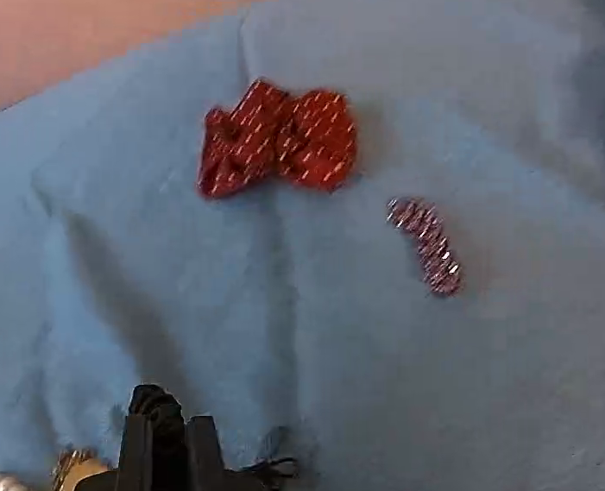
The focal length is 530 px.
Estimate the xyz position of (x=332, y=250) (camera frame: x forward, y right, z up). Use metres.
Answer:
(0.256, 0.015, -0.002)

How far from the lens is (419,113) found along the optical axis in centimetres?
30.5

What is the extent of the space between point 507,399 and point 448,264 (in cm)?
6.3

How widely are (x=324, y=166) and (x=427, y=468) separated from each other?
152 millimetres

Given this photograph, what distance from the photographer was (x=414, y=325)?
0.219 meters

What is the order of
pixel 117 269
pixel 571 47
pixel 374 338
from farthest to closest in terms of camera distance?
1. pixel 571 47
2. pixel 117 269
3. pixel 374 338

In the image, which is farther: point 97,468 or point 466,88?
point 466,88

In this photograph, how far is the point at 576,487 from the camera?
0.157 meters

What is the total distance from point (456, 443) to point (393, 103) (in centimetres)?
20.8

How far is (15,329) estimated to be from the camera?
27.3 centimetres

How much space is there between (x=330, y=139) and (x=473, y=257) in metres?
0.094

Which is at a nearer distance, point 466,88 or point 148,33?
point 466,88

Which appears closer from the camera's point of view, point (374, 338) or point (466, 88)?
point (374, 338)

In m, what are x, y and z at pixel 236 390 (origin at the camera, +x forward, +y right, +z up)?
(0.217, -0.027, -0.061)

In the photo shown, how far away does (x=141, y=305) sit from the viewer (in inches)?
10.25

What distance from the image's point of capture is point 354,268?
246 mm

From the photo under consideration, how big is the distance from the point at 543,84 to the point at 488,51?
0.051 metres

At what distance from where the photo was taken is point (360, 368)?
0.212 meters

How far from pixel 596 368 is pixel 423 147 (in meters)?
0.150

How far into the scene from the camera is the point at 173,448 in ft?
0.355

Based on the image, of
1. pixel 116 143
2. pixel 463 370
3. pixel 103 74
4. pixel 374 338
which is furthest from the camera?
pixel 103 74

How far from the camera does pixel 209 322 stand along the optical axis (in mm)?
244

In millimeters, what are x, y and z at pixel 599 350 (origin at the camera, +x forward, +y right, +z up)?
(187, 123, -37)
